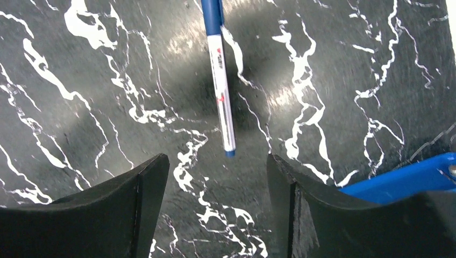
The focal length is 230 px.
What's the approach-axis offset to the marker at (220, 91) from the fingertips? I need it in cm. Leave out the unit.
6.0
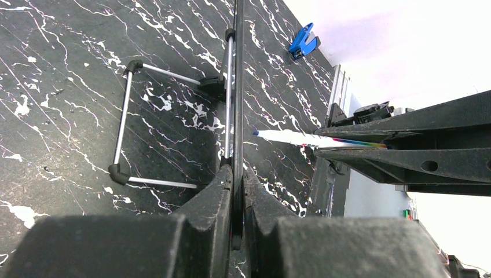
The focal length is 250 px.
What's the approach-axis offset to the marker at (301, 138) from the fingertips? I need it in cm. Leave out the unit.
4.7
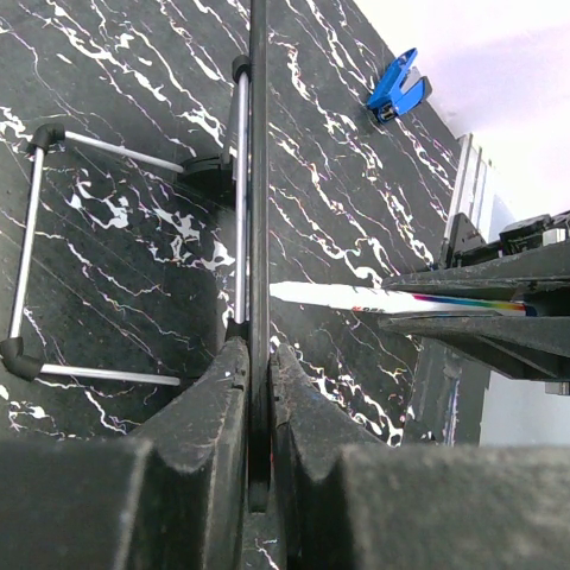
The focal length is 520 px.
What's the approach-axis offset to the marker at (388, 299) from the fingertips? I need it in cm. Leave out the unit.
5.3
